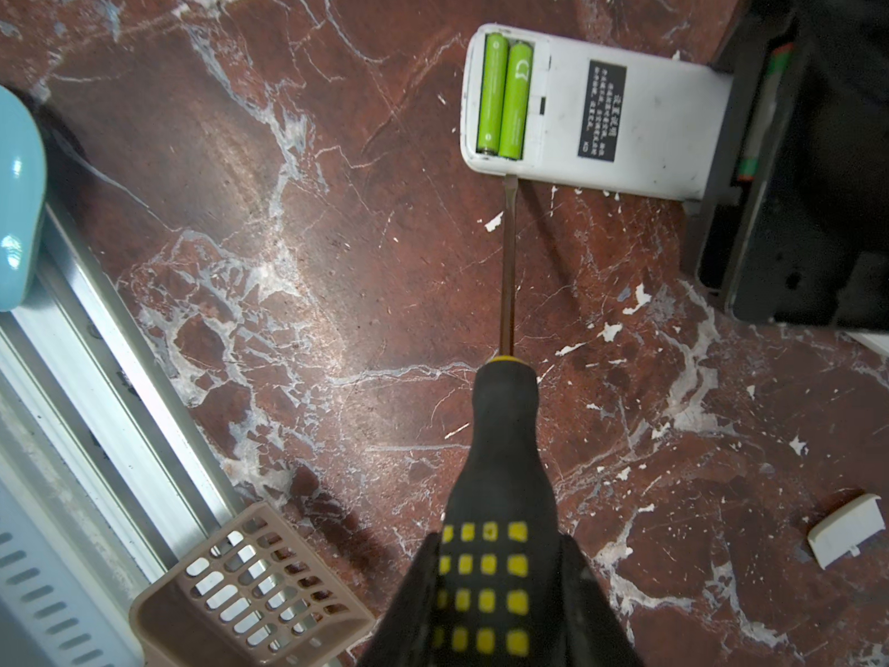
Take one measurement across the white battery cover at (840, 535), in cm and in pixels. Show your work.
True size: about 5.0 cm
Edges: (813, 551), (880, 512)
Size in pixels = sqrt((880 - 813)^2 + (551 - 512)^2) = 78 px
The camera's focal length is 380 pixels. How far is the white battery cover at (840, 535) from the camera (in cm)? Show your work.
Distance from the camera = focal length * true size / size in pixels = 380 * 5.0 / 78 = 24.4 cm
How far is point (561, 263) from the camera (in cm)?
19.6
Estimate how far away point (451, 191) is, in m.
0.184
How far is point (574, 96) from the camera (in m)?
0.162
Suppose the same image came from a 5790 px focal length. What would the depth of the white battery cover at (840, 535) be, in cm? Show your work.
Distance from the camera = focal length * true size / size in pixels = 5790 * 5.0 / 78 = 371.2 cm
